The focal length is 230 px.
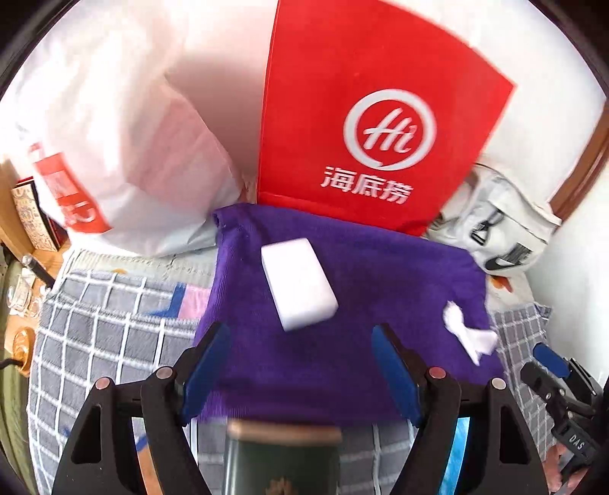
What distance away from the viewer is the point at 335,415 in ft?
0.552

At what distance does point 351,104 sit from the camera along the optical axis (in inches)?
6.08

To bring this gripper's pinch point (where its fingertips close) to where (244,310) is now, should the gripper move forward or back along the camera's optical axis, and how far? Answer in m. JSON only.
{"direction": "forward", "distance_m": 0.072}

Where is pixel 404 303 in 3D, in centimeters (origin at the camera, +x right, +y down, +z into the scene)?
(12.4, 4.7, 26.1)

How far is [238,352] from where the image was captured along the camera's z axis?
0.182 meters

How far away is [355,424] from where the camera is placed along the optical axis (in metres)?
0.180

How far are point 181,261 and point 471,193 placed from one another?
0.379 m

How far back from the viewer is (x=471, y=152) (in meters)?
0.175

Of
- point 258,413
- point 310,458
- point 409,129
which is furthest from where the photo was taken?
point 409,129

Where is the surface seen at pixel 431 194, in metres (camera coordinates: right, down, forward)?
(0.148, -0.080, 0.228)

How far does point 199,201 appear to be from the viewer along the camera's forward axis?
196mm

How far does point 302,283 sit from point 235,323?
69 millimetres

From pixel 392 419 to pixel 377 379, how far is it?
46 millimetres

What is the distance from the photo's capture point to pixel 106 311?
0.602 feet

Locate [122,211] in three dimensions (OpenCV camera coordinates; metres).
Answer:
(-0.136, -0.040, 0.138)

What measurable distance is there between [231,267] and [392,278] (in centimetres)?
19.0

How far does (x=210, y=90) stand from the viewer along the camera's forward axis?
8.53 inches

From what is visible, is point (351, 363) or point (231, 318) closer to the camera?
point (231, 318)

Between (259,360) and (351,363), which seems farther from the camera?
(351,363)

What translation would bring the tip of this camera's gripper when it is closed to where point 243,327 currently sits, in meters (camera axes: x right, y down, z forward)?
(-0.049, 0.020, 0.064)

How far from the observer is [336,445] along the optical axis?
0.123 m

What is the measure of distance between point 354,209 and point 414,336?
0.531 ft

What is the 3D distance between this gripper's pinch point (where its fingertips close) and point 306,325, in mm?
92

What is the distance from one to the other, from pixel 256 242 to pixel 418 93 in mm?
211

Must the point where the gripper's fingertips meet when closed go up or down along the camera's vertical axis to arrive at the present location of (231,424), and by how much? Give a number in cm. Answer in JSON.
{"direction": "down", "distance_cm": 7.0}

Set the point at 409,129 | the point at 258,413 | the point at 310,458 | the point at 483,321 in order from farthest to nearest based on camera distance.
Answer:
the point at 483,321
the point at 409,129
the point at 258,413
the point at 310,458

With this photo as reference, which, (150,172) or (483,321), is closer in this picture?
(150,172)
